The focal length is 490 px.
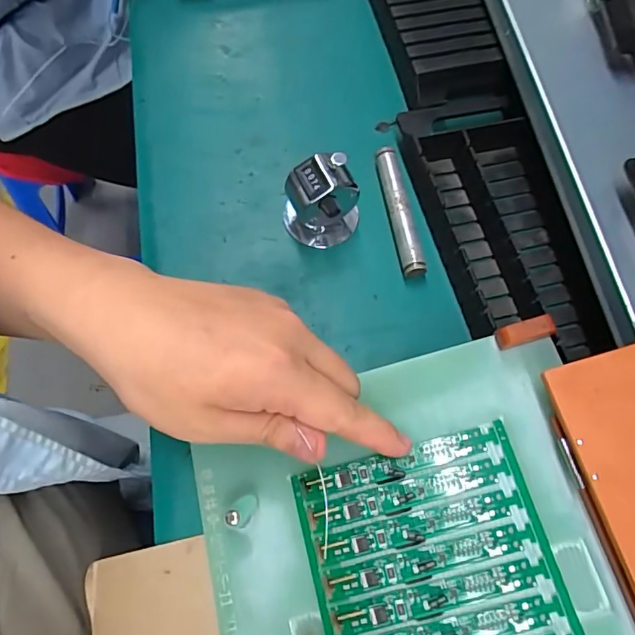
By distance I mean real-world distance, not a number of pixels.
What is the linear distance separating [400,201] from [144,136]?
19.9 centimetres

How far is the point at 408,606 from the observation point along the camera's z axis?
248mm

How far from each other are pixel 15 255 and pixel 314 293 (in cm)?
17.7

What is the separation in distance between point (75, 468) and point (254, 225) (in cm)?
19.3

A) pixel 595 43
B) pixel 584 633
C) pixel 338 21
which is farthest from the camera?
pixel 338 21

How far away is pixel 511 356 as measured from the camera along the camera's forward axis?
11.10 inches

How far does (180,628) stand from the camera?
0.261 meters

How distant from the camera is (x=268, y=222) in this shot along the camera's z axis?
354 mm

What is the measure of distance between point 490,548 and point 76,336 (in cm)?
23.3

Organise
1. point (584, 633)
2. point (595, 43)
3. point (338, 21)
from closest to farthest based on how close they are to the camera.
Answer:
1. point (584, 633)
2. point (595, 43)
3. point (338, 21)

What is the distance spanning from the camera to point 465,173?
14.55 inches

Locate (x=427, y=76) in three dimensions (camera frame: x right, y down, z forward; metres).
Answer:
(0.084, -0.184, 0.376)

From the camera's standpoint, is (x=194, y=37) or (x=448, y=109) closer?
(x=448, y=109)

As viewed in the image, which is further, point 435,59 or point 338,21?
point 338,21

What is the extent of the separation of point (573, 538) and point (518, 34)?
34.4 cm

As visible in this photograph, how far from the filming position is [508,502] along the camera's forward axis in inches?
10.17

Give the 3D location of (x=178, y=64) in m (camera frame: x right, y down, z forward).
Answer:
(-0.117, -0.212, 0.415)

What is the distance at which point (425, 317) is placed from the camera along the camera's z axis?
1.092 feet

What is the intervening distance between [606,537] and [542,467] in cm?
4.1

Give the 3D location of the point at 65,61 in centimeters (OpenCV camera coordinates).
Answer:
(-30.4, -31.0, 59.7)

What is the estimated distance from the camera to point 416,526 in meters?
0.260

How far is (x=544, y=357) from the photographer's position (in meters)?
0.281

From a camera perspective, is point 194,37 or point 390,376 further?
point 194,37
